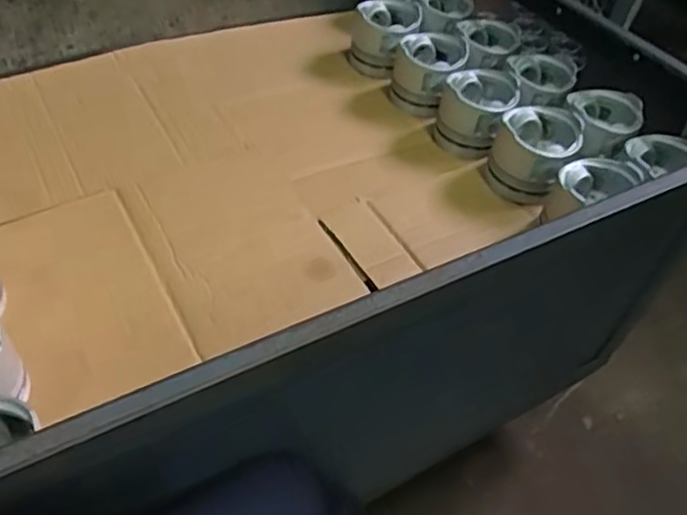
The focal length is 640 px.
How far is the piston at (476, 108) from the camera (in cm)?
90.9
